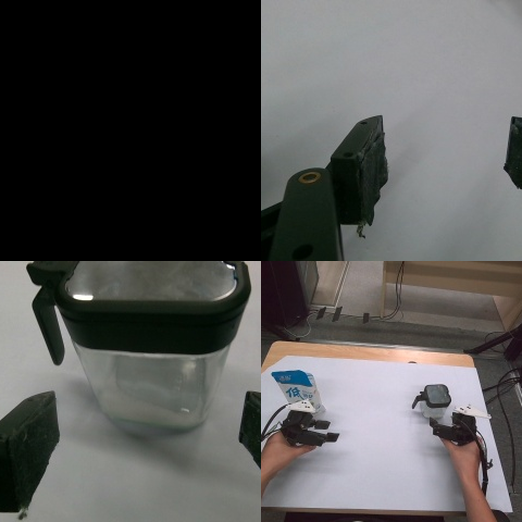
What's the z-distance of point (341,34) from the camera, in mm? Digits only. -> 186
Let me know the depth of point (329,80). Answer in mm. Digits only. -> 164
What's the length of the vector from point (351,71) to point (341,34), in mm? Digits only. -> 36
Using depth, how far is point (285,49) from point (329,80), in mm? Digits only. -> 37
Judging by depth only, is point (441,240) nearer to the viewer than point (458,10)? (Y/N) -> Y
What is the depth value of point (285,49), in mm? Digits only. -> 167
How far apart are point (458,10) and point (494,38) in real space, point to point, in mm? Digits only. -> 48
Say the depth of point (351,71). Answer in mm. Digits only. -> 171
